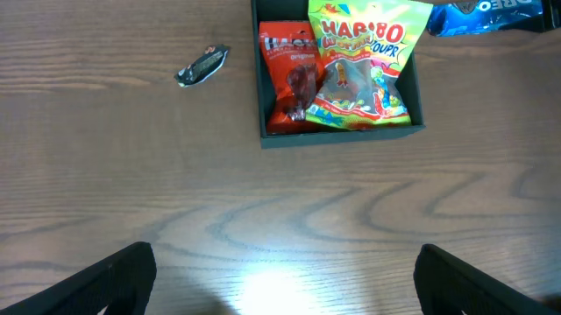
Measured sideways from the fingers, the position of the small black snack packet @ [202, 69] is 11.2 cm left.
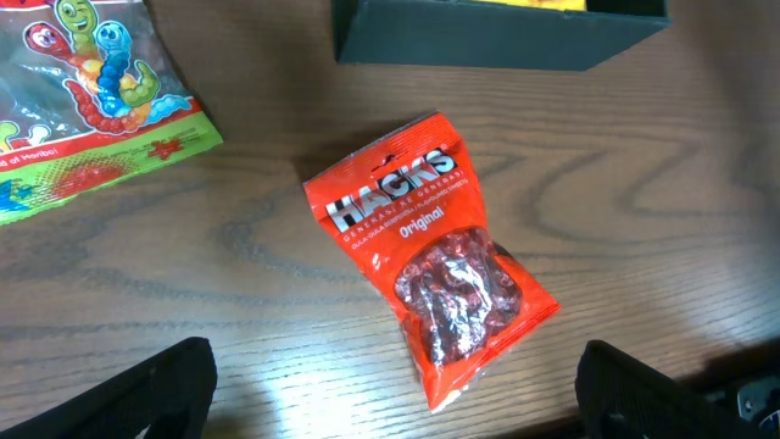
Measured sideways from the fingers, the position of the packet @ [396, 203] is 0.3 cm right.
